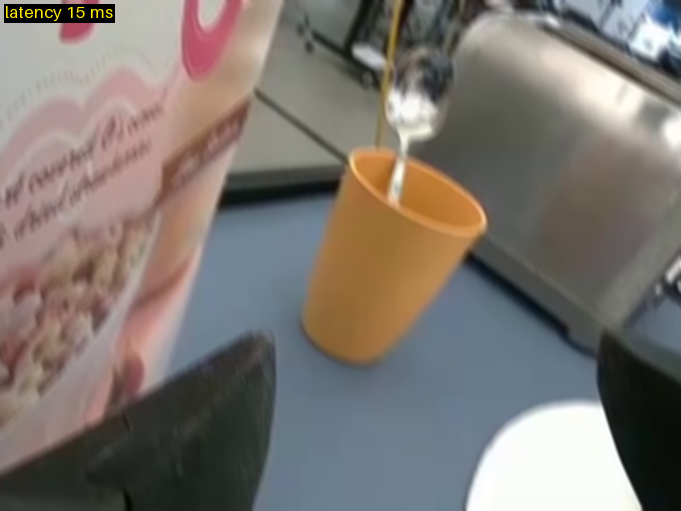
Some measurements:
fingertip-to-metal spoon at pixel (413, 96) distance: 10.7 inches
